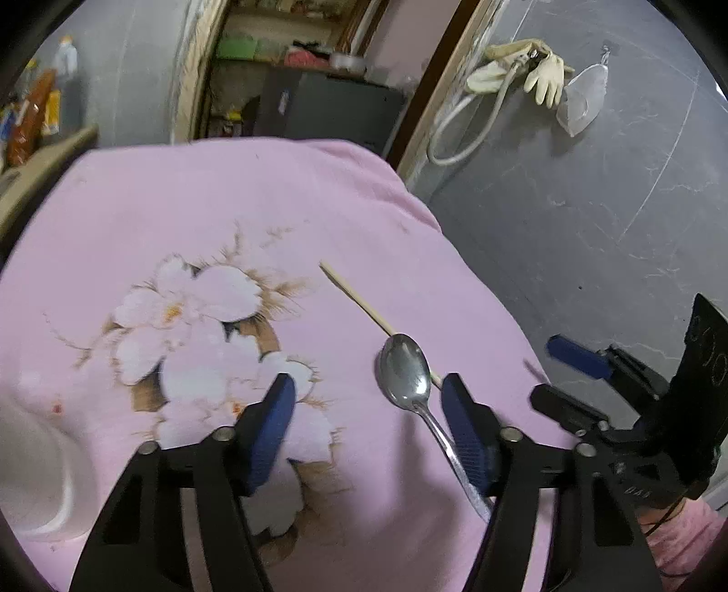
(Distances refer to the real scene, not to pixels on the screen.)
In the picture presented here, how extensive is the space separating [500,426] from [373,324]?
12.3 centimetres

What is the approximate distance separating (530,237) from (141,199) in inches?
32.57

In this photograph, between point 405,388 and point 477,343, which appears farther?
point 477,343

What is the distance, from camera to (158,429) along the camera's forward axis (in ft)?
0.31

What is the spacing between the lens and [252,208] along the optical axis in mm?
229

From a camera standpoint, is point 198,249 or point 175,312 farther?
point 198,249

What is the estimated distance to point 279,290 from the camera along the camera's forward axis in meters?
0.18

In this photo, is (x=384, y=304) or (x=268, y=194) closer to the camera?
(x=384, y=304)

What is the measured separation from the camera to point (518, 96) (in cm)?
56.6

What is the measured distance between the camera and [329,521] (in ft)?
0.32

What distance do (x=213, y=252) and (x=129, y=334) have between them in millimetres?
87

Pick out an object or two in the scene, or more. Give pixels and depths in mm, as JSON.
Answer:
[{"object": "pink flowered cloth", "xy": [228, 205], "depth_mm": 219}, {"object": "metal spoon", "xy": [405, 375], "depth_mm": 155}, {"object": "single wooden chopstick", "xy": [359, 298], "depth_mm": 202}]

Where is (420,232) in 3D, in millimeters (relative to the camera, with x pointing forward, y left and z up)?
(295, -60, 83)

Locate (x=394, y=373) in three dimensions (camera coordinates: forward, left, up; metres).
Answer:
(0.155, -0.016, -0.037)

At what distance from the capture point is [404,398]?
0.503 ft

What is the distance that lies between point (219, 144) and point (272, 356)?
0.32 m

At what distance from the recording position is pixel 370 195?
0.31 m

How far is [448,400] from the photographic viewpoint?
0.11m
